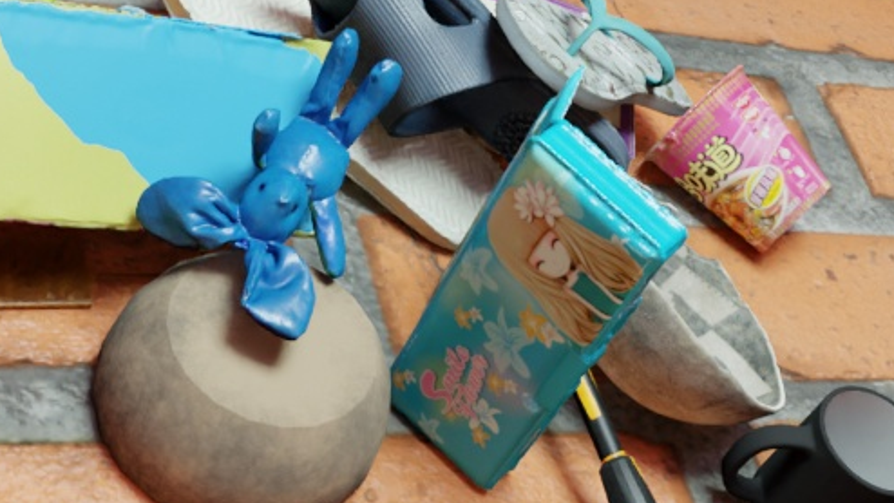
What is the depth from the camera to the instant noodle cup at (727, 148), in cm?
118.7
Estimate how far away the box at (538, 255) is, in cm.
91.6
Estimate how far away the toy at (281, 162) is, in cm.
89.4
